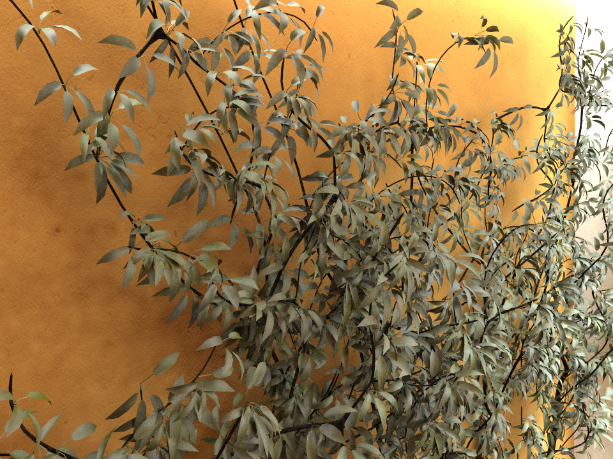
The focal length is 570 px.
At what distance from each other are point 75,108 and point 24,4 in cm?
26

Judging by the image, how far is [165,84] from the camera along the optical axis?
5.13 feet

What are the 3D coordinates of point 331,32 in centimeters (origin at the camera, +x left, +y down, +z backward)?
(-9, -68, -195)

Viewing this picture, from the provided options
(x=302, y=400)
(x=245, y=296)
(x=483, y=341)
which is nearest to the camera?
(x=245, y=296)

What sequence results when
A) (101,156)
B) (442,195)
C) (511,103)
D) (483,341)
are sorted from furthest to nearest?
(511,103)
(442,195)
(483,341)
(101,156)

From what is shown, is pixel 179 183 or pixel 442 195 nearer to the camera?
pixel 179 183

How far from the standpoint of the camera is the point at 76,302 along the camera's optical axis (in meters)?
1.41

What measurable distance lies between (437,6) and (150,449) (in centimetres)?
199

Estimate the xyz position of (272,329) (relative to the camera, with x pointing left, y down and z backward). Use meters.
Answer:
(0.08, 0.24, -1.35)

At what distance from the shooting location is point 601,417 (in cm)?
245

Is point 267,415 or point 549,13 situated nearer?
point 267,415

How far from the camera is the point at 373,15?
2.08 metres

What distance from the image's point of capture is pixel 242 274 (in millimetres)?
1725

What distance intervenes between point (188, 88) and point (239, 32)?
21 centimetres

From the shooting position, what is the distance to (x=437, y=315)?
2.33m

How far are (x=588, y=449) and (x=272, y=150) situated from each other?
2.60 m

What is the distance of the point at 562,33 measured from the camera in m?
2.47

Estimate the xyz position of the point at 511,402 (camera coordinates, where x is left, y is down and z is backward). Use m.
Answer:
(-0.97, 0.82, -2.69)

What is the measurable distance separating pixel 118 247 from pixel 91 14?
0.60m

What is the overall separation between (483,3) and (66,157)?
1.96 meters

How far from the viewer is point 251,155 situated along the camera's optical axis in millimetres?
1432

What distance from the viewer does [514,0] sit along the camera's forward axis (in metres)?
2.68

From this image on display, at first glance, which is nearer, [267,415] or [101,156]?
[267,415]
